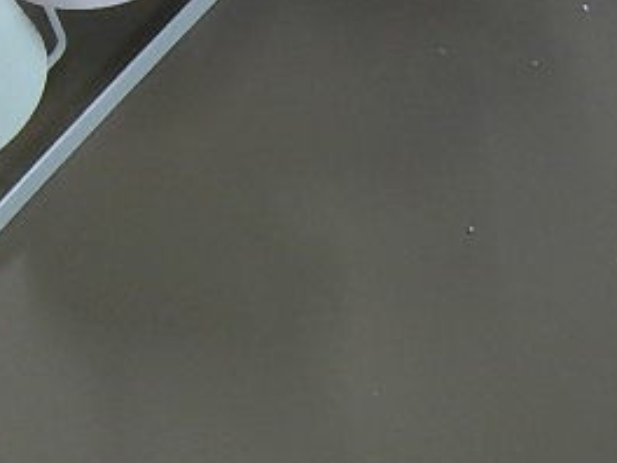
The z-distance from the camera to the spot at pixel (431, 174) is 429 millimetres.
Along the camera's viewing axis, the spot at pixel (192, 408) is 407 millimetres out.
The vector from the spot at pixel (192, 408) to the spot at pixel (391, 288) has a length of 85 millimetres.
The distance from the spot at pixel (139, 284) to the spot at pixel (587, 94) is 193 millimetres.
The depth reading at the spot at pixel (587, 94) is 435 millimetres.
